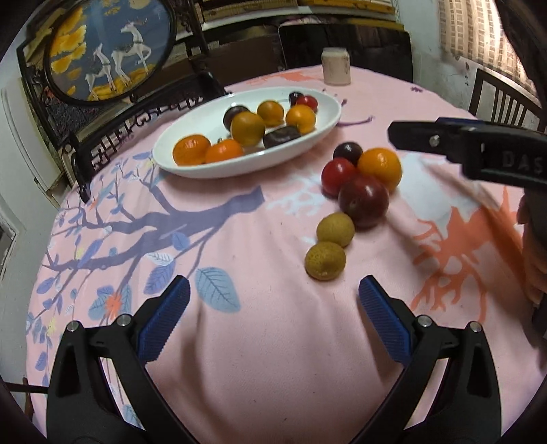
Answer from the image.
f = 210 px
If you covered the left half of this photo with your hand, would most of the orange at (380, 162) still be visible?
yes

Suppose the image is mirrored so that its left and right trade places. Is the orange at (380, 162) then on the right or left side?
left

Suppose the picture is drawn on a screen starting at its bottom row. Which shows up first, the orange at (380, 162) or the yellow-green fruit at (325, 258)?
the yellow-green fruit

